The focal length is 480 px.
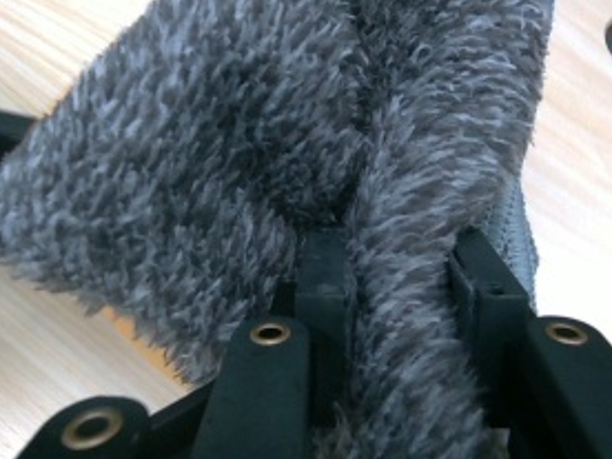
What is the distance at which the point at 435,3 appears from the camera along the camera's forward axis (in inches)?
3.71

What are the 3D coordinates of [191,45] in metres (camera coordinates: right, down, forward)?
(-0.022, -0.036, 0.095)

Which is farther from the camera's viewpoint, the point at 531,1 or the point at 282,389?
the point at 531,1

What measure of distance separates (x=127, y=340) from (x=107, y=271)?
10.3cm

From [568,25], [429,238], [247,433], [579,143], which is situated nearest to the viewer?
[247,433]

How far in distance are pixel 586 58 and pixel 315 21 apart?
233mm

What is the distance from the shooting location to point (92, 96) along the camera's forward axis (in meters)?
0.099

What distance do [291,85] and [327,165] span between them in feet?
0.057

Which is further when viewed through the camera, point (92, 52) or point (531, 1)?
point (92, 52)

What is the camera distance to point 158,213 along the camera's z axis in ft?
0.336

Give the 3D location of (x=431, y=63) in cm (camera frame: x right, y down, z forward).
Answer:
(2.5, -3.3, 9.4)

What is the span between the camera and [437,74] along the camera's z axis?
92 mm

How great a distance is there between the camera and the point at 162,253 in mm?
105

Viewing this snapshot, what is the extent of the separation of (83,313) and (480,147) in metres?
0.171

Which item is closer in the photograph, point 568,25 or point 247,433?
point 247,433

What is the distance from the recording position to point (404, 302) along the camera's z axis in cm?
8.2

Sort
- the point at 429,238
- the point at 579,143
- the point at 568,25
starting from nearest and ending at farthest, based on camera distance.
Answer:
the point at 429,238 < the point at 579,143 < the point at 568,25

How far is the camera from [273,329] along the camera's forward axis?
7.4cm

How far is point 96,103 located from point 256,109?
31 mm

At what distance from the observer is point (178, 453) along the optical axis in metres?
0.066

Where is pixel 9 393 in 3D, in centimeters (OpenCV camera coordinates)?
(-10.9, 6.1, 18.8)

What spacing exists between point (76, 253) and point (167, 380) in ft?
0.338

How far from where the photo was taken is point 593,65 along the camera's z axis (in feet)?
0.841
